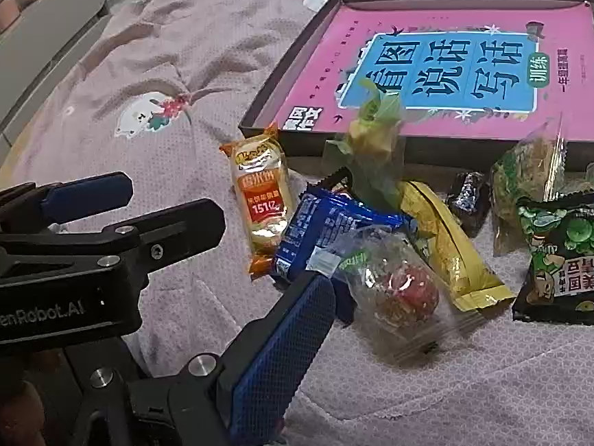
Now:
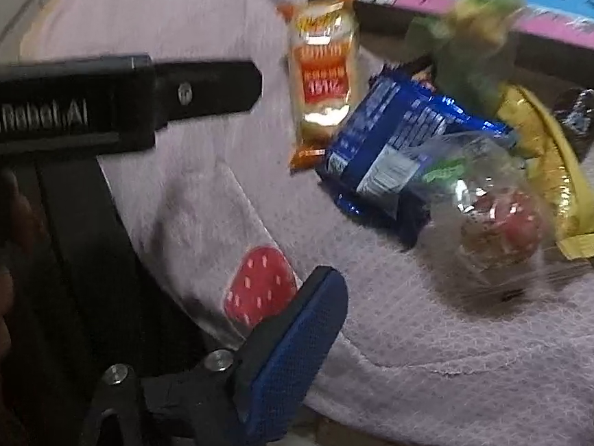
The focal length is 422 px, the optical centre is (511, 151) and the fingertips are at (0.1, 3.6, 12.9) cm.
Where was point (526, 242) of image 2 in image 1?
[420, 303]
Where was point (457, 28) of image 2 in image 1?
[355, 146]
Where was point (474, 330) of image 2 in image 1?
[407, 380]
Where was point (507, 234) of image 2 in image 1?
[405, 298]
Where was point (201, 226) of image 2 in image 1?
[187, 331]
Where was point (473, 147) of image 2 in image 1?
[372, 237]
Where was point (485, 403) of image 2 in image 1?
[428, 438]
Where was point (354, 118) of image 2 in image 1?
[290, 229]
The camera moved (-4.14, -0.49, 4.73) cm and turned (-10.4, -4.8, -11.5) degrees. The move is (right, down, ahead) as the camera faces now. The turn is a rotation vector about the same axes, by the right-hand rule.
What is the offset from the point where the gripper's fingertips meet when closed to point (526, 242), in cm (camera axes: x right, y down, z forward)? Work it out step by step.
Same point in image 1: (420, 303)
Lens distortion: too large to triangulate
Depth ≈ 15.3 cm
Right of the camera = (x − centre x) × depth / focal length = (526 − 511) × 15.3 / 422 = 0.5 cm
Down from the camera = (y − centre y) × depth / focal length = (242 − 151) × 15.3 / 422 = 3.3 cm
Offset = (right, down, depth) − fingertips = (0.5, 3.3, 15.3) − (0.1, 3.6, 12.9) = (0.4, -0.3, 2.4) cm
Would closing now pinch that exact spot? no
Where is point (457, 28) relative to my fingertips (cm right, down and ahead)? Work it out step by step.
Same point in image 1: (355, 146)
Lens distortion: too large to triangulate
Depth ≈ 19.6 cm
Right of the camera ≈ -2.6 cm
Down from the camera ≈ -5.9 cm
Offset = (right, down, depth) − fingertips = (-2.6, -5.9, 19.6) − (0.1, 3.6, 12.9) = (-2.7, -9.5, 6.7) cm
Would closing now pinch that exact spot? no
